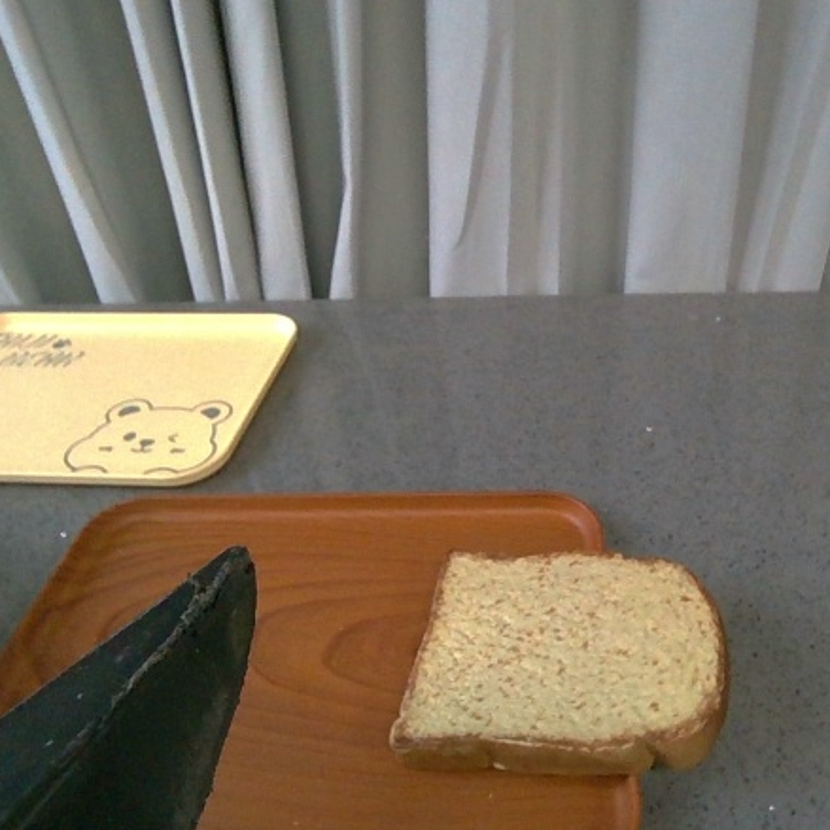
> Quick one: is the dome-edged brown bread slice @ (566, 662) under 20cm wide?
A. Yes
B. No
A. Yes
